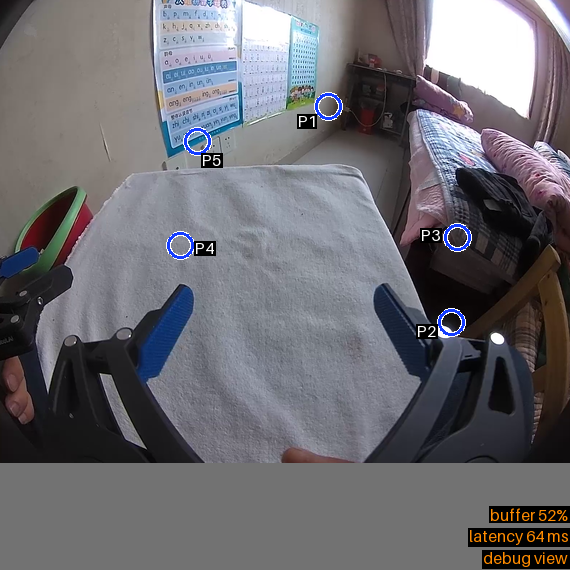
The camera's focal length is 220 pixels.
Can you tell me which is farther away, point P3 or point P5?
point P5
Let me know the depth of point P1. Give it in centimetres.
163.8
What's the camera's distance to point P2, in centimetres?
41.1
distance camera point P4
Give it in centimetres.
29.3
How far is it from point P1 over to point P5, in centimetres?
136.0
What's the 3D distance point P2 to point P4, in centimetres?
61.6
